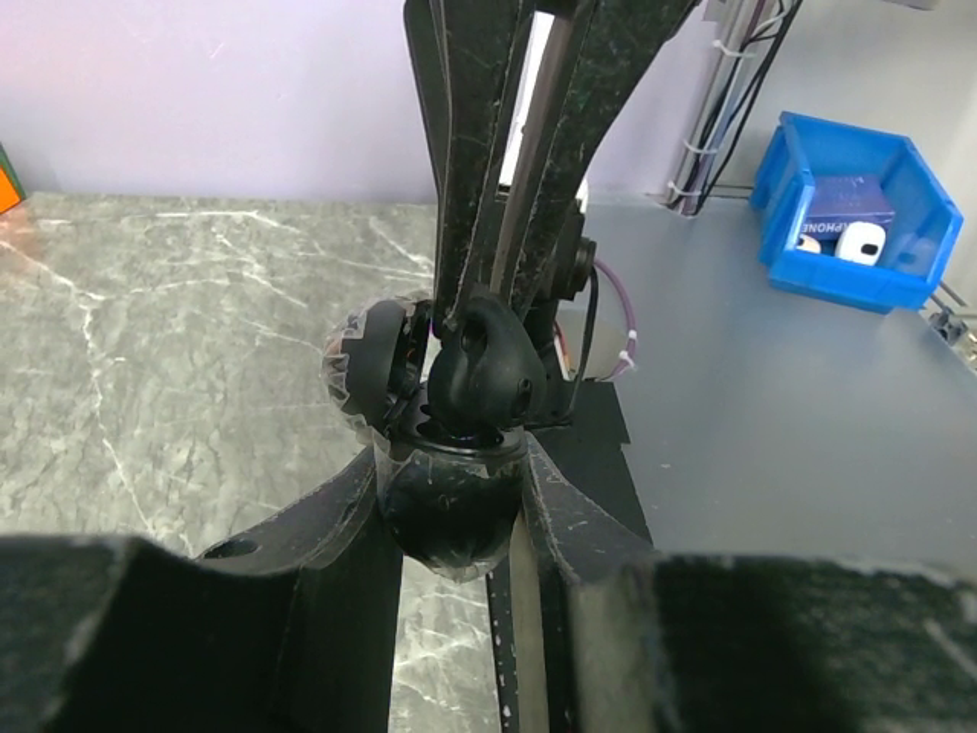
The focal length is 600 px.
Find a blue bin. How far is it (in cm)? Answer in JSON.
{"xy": [855, 229], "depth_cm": 66.4}
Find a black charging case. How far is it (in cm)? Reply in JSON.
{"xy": [451, 521], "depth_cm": 9.2}
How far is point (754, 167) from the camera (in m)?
0.765
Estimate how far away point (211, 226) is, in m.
0.624
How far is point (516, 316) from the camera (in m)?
0.106
